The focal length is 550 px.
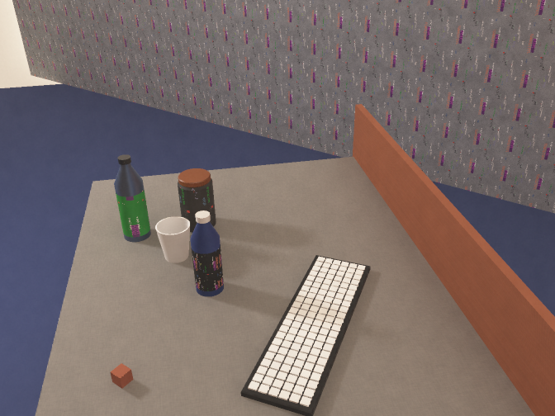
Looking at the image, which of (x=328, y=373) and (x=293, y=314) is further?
(x=293, y=314)

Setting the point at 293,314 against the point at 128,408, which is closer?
the point at 128,408

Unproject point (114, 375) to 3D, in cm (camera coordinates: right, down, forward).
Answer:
(-29.0, 29.8, 97.1)

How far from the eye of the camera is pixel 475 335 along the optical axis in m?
1.081

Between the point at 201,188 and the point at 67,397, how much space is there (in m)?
0.574

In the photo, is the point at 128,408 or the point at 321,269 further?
the point at 321,269

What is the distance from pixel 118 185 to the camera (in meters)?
1.307

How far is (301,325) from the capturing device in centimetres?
108.7

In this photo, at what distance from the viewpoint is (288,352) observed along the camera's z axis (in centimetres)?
103.0

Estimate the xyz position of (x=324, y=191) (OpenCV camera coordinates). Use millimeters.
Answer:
(137, -46, 1590)

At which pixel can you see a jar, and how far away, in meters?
(196, 195), 1.351 meters

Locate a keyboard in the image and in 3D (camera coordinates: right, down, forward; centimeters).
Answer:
(308, 337), at (5.9, 24.9, 105.9)

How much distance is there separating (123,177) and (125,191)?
0.034m

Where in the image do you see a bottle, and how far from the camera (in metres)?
(206, 257), 1.139 metres

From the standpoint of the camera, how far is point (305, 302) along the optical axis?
114.6 centimetres

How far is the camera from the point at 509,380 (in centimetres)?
98.4

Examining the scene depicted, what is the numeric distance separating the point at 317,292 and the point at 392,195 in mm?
426

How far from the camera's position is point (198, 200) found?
53.56 inches

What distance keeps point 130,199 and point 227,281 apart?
0.315 metres

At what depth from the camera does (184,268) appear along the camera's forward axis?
4.206ft
